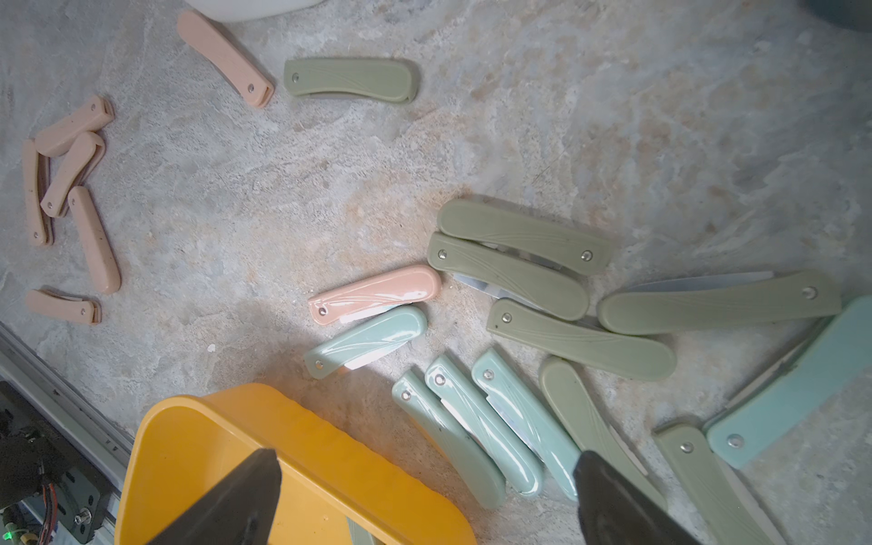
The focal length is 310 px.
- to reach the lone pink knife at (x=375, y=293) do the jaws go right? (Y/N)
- N
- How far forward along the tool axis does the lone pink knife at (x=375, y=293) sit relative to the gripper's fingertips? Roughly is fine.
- 5 in
